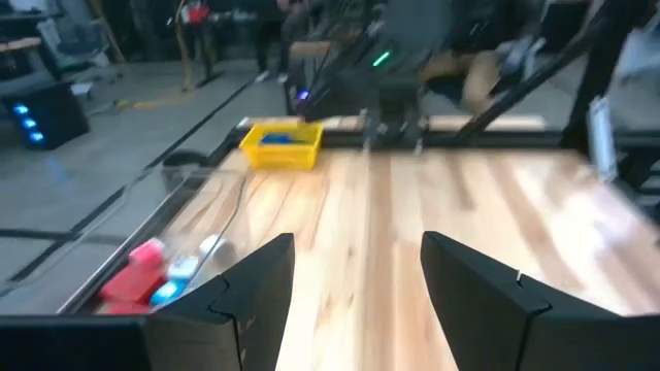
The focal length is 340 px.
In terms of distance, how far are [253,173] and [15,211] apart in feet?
8.172

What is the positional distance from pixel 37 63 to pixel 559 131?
14.200 ft

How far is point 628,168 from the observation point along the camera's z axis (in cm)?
66.3

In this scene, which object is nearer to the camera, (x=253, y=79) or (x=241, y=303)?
(x=241, y=303)

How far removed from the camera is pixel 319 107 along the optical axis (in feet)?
1.585

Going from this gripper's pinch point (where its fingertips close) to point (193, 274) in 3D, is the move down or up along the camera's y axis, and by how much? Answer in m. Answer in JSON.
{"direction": "down", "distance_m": 0.084}

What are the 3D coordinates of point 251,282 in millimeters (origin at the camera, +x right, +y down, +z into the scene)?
(-17, 20, 70)

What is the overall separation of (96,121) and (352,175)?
4.087 m

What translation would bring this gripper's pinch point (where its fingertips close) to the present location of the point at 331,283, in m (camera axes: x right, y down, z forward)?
(-0.011, 0.099, 0.307)

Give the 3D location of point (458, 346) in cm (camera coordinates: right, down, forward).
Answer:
(3.2, 4.0, 8.3)

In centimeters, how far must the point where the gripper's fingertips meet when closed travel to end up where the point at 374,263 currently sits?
34.7

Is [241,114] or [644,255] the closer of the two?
[644,255]

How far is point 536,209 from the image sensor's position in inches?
20.36

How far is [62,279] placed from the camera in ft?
1.269

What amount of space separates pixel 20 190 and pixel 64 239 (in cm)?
97.9

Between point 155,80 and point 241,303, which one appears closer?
point 241,303

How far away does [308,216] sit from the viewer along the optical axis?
1.762 ft

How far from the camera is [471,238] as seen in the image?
47.2cm

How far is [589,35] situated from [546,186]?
10.26 inches

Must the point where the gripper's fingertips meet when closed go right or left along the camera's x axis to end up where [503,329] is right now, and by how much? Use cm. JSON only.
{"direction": "right", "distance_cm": 2.4}

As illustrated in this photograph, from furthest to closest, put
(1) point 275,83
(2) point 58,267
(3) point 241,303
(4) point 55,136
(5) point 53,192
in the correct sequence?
(1) point 275,83
(4) point 55,136
(5) point 53,192
(2) point 58,267
(3) point 241,303

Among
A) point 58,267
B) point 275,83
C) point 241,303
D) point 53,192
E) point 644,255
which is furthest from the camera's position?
point 275,83

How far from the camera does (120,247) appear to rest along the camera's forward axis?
454 mm

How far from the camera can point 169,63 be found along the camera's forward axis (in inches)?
194.38

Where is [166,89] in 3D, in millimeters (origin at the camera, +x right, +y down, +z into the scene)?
(-2224, -1344, 4455)

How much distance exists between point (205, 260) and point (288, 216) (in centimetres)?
15.5

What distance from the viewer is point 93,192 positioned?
237.2 cm
